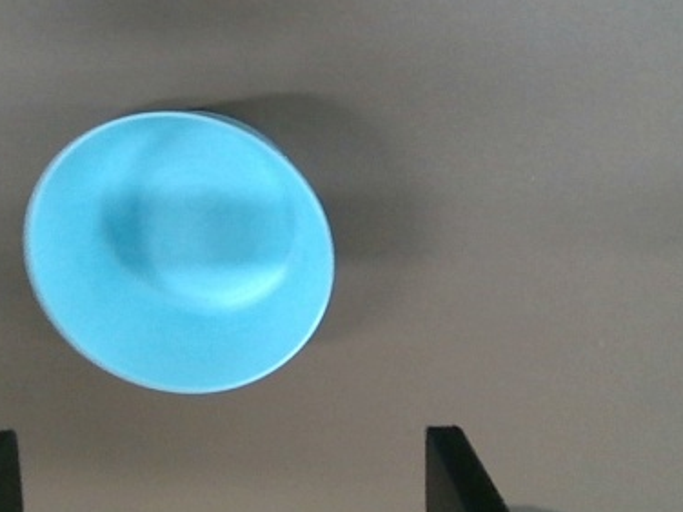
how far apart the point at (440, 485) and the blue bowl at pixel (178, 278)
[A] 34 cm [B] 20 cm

[B]

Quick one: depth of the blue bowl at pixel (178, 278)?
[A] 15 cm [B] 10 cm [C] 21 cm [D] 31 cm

[D]

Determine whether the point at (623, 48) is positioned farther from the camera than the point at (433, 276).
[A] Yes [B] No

[B]

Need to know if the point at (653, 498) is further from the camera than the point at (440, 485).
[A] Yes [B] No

[A]

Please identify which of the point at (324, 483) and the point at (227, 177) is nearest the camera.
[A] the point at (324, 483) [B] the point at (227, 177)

[B]

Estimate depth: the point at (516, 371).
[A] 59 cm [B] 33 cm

[B]

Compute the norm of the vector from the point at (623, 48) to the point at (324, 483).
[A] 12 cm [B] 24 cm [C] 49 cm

[B]

